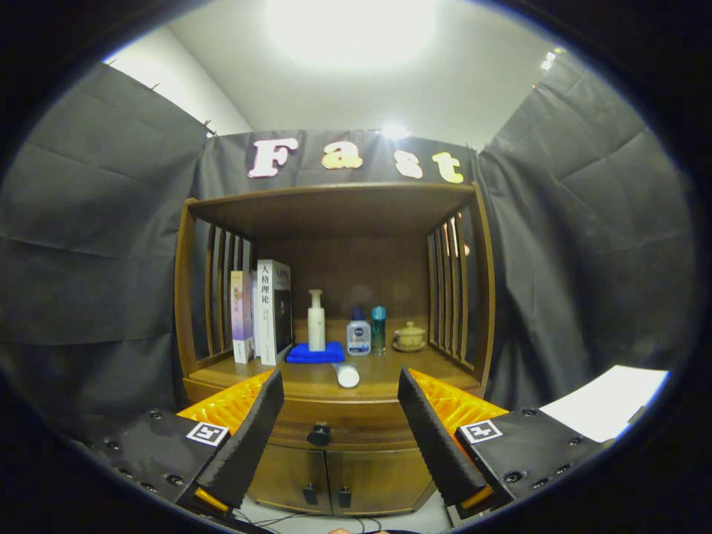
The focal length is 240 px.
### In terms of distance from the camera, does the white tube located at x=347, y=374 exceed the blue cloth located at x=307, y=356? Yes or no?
No

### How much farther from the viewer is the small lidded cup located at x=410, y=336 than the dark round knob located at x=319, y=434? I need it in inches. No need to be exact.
12 inches

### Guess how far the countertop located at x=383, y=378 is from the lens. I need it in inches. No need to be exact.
16 inches

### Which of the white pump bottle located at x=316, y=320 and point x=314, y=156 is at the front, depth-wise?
The white pump bottle located at x=316, y=320

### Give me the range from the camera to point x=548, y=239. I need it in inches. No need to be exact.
34 inches

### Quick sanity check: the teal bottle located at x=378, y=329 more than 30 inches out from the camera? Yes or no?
No

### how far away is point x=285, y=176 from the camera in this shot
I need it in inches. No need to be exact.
45 inches

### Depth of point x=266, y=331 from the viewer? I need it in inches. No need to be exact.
19 inches

